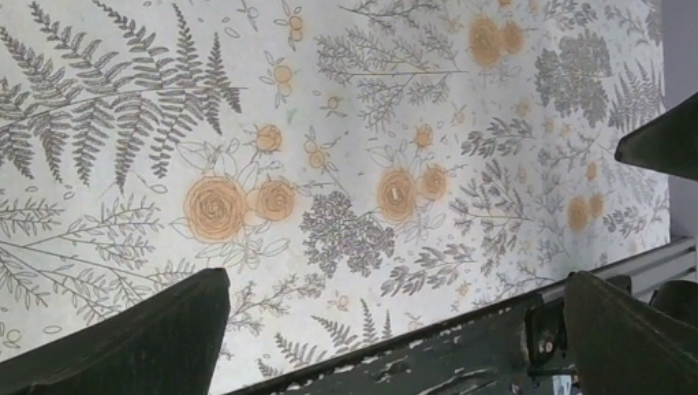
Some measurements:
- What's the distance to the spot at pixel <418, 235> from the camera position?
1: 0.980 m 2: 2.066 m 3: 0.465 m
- 3
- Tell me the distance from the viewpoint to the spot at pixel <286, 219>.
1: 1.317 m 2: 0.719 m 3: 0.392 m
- 3
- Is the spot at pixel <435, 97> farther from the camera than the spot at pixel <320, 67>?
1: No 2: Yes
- 2
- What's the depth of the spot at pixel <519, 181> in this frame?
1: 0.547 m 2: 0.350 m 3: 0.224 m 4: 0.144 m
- 1
